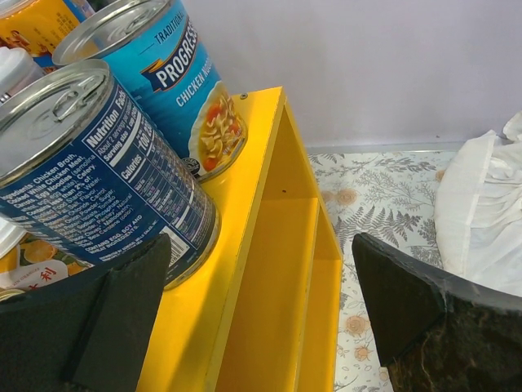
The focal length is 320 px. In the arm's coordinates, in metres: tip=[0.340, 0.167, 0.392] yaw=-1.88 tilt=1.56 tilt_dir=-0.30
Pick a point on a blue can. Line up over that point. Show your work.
Blue can: pixel (93, 181)
Spot straight below the gripper: (363, 382)
Gap right in the image ~ -0.056 m
Gap up in the image ~ 0.011 m
Image right, in the arm's axes = (cos(yaw), sin(yaw)) = (cos(-1.88), sin(-1.88)) = (-0.304, -0.953)
Image up, in the arm's axes = (-sin(yaw), cos(yaw)) = (0.953, -0.304)
Move = gap right * image right + gap up * image up = -0.056 * (-0.304, -0.953) + 0.011 * (0.953, -0.304) = (0.028, 0.050) m
Goal = tip + move = (0.340, 0.167) + (0.028, 0.050) = (0.368, 0.217) m
Length of the move = sqrt(0.028**2 + 0.050**2) = 0.057 m
Lined up before the move (within 0.02 m)? 0.057 >= 0.02, so no
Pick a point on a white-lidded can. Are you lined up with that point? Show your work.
White-lidded can: pixel (20, 71)
Spot straight below the gripper: (363, 382)
Gap right in the image ~ -0.118 m
Gap up in the image ~ 0.091 m
Image right, in the arm's axes = (cos(yaw), sin(yaw)) = (cos(-1.88), sin(-1.88)) = (-0.304, -0.953)
Image up, in the arm's axes = (-sin(yaw), cos(yaw)) = (0.953, -0.304)
Move = gap right * image right + gap up * image up = -0.118 * (-0.304, -0.953) + 0.091 * (0.953, -0.304) = (0.123, 0.085) m
Goal = tip + move = (0.340, 0.167) + (0.123, 0.085) = (0.463, 0.252) m
Length of the move = sqrt(0.123**2 + 0.085**2) = 0.150 m
Lined up (within 0.02 m)? 0.150 >= 0.02, so no
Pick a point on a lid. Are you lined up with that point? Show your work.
Lid: pixel (42, 118)
Spot straight below the gripper: (363, 382)
Gap right in the image ~ -0.081 m
Gap up in the image ~ 0.041 m
Image right, in the arm's axes = (cos(yaw), sin(yaw)) = (cos(-1.88), sin(-1.88)) = (-0.304, -0.953)
Image up, in the arm's axes = (-sin(yaw), cos(yaw)) = (0.953, -0.304)
Move = gap right * image right + gap up * image up = -0.081 * (-0.304, -0.953) + 0.041 * (0.953, -0.304) = (0.064, 0.065) m
Goal = tip + move = (0.340, 0.167) + (0.064, 0.065) = (0.404, 0.232) m
Length of the move = sqrt(0.064**2 + 0.065**2) = 0.091 m
Lined up (within 0.02 m)? 0.091 >= 0.02, so no
